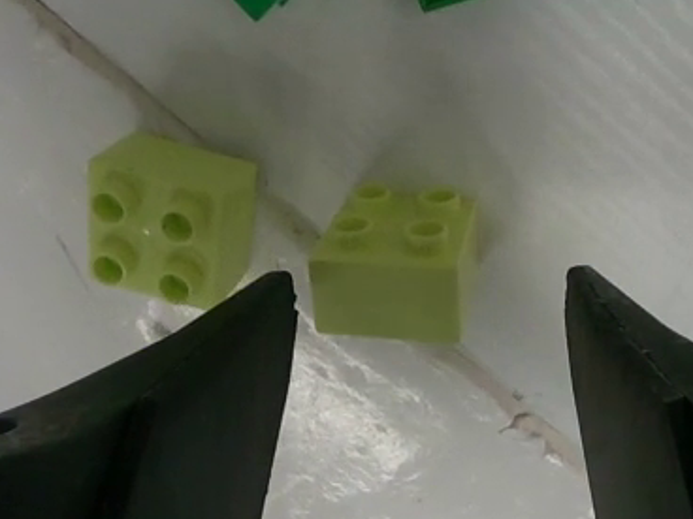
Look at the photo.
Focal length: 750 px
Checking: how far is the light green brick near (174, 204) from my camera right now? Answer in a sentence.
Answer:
The camera is 6.3in from the light green brick near (174, 204).
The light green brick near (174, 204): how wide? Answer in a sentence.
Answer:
It measures about 1.5in.
